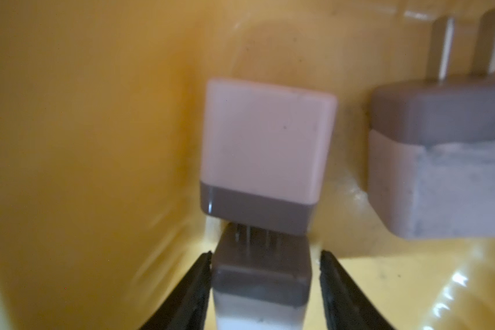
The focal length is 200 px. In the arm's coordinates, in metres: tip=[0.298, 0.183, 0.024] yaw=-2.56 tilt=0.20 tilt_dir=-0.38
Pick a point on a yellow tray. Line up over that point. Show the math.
Yellow tray: pixel (447, 287)
Going straight down, the gripper lands at: (271, 265)
Error right in the picture ~ 0.089 m
Error up in the picture ~ -0.013 m
Picture right, in the arm's axes = (cos(yaw), sin(yaw)) = (cos(-2.56), sin(-2.56)) = (-0.836, -0.549)
Picture up, in the arm's axes = (-sin(yaw), cos(yaw)) = (0.549, -0.836)
Move = error right * picture right + error up * picture up = 0.089 * (-0.836, -0.549) + (-0.013) * (0.549, -0.836) = (-0.082, -0.038) m
Target = tip + move = (0.298, 0.183) + (-0.082, -0.038) = (0.216, 0.145) m
Distance to move = sqrt((-0.082)**2 + (-0.038)**2) = 0.090 m
Lined up already (within 0.02 m)? 0.090 >= 0.02, so no
